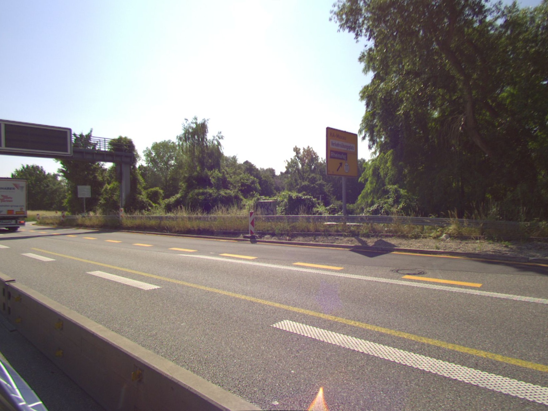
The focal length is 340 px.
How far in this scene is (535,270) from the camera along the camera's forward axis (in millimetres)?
7341

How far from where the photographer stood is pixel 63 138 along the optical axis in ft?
81.5

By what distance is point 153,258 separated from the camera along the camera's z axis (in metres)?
10.8

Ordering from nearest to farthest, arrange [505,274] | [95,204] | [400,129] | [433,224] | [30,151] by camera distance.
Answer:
[505,274] < [433,224] < [400,129] < [30,151] < [95,204]

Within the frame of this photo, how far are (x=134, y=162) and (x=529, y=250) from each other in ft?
91.4

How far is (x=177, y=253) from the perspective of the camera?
12.0 meters

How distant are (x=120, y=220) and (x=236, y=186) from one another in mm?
9681

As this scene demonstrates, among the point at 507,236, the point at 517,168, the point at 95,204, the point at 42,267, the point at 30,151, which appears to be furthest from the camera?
the point at 95,204

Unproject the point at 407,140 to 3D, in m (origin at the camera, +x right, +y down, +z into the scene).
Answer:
(7.70, -3.66, 19.66)

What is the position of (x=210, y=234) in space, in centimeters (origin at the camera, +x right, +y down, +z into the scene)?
(-335, 152, 1817)

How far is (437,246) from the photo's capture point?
11176 millimetres

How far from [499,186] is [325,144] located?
10275 mm

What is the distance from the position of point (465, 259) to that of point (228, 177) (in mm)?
22447

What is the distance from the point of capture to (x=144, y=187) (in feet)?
100

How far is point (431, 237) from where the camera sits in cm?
1241

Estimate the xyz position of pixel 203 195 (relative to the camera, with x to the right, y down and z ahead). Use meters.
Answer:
(-5.50, -0.78, 26.93)

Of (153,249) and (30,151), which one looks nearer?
(153,249)

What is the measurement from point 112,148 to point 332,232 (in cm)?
2194

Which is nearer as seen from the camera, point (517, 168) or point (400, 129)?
point (517, 168)

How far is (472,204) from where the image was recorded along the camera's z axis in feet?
65.4

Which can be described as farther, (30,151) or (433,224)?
(30,151)

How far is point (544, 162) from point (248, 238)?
1433cm

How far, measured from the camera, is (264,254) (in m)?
10.9
